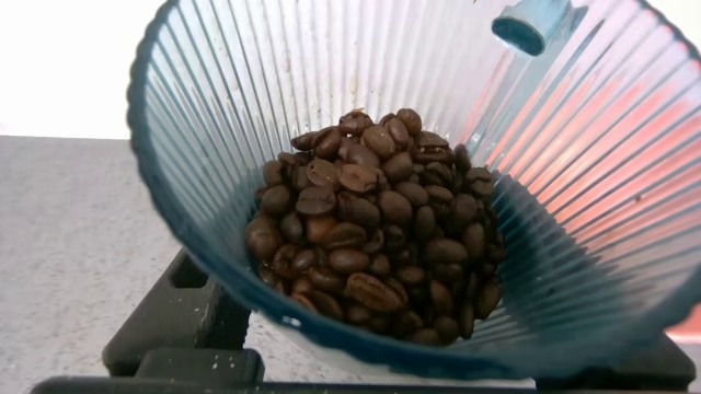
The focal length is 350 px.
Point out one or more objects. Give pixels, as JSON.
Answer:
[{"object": "cup", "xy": [570, 252]}]

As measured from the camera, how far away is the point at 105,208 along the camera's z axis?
0.430 metres

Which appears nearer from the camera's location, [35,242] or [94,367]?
[94,367]

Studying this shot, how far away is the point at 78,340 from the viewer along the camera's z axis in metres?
0.334

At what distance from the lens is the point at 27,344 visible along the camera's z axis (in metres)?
0.348

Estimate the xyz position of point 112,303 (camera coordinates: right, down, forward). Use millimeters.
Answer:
(-230, 107, 348)

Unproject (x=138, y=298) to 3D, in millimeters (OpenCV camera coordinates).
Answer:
(-201, 100, 343)

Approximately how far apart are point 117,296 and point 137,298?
0.086 ft

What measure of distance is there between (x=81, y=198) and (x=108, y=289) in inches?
6.49

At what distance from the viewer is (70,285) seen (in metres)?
0.376

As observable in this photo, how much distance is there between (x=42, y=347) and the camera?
13.42 inches

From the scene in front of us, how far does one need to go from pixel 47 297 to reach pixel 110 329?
108mm

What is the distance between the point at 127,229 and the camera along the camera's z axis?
0.401 meters

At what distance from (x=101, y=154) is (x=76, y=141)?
0.078 metres

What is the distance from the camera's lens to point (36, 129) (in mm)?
560

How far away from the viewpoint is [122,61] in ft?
1.227
